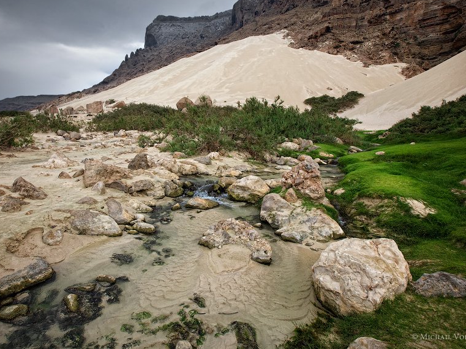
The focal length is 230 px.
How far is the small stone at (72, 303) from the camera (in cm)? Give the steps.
Endpoints: (71, 293), (71, 312)
Actual size ≈ 22.1 cm
Size in the image = 312 − 293 = 19 px
Distance from the camera = focal length × actual size ÷ size in the image = 230 × 22.1 ÷ 19 = 267.5 cm
